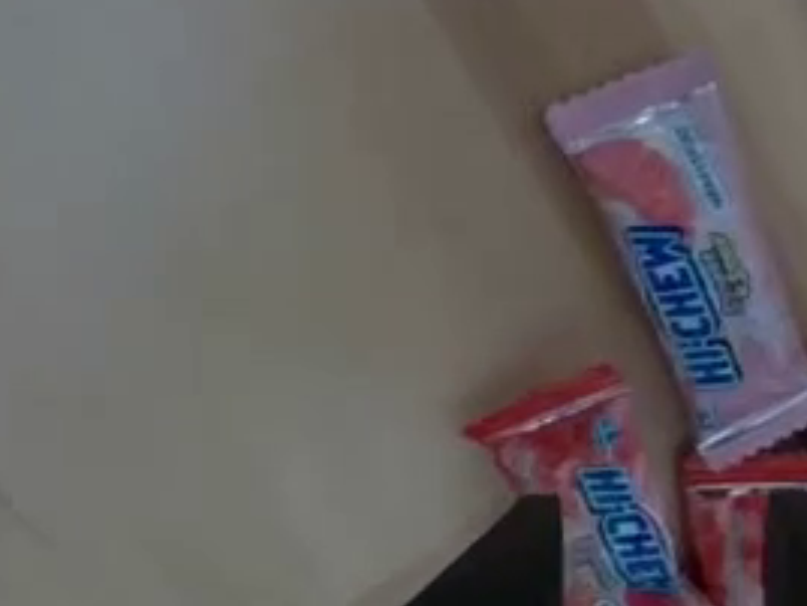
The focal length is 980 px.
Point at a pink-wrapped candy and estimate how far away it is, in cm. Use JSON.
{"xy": [642, 131], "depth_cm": 14.7}
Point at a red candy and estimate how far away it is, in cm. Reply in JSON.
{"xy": [561, 438], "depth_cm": 15.0}
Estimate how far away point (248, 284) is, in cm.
14.9
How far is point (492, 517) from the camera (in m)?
0.164
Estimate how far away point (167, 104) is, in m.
0.141
